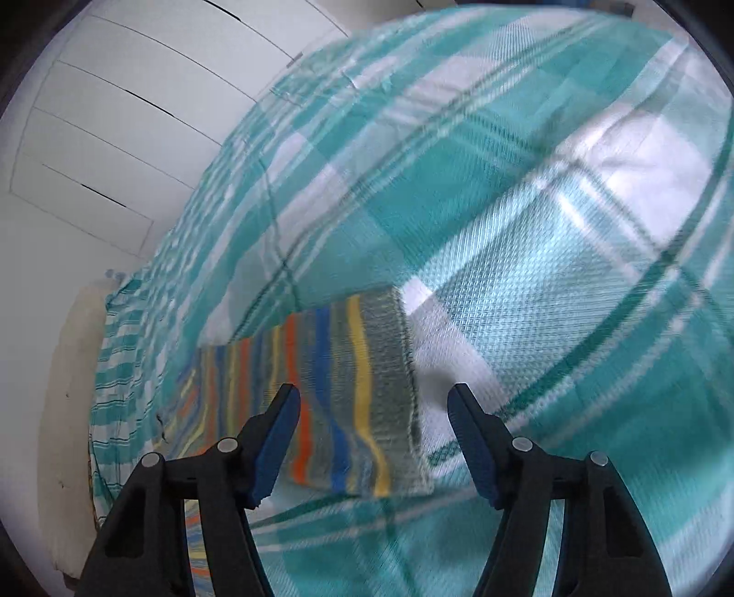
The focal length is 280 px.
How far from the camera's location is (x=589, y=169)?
8.9cm

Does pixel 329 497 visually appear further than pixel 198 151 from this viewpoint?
No

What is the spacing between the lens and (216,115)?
1348mm

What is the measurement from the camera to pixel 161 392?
0.445 metres

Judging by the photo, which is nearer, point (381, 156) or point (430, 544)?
point (430, 544)

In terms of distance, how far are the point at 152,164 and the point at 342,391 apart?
7.460ft

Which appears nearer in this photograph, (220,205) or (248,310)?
(248,310)

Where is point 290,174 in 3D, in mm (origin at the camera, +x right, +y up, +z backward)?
(-92, 160, -284)

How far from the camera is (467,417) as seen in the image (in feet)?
0.277

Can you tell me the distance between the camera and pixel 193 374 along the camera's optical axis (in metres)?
0.313

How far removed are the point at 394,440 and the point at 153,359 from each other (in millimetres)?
757

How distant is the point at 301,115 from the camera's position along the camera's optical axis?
37.1 centimetres

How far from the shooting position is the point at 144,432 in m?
0.509

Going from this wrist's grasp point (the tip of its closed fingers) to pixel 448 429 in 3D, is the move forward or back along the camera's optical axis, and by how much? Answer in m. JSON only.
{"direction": "back", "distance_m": 0.025}

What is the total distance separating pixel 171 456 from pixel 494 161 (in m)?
0.549

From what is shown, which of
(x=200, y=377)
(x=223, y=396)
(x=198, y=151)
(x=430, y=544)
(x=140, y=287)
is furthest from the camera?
(x=198, y=151)

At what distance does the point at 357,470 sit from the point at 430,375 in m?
0.059

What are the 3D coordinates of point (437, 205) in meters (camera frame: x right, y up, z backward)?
(0.035, 0.057, -0.138)

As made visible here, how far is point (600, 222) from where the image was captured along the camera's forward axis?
8.4cm

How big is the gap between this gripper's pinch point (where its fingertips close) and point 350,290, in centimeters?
6.0

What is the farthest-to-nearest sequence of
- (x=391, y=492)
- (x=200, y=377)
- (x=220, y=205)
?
(x=220, y=205) > (x=200, y=377) > (x=391, y=492)

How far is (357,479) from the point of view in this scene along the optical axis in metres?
0.121

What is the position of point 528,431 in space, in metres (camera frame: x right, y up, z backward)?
(0.057, -0.042, -0.085)

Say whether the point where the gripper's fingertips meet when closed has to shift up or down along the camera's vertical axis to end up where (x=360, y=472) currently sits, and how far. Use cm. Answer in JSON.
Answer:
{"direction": "down", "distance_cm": 3.9}

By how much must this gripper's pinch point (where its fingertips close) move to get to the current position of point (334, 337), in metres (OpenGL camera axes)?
(-0.021, 0.024, -0.026)

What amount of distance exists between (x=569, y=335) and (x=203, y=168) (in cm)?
225.2

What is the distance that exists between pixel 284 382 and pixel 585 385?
6.50 inches
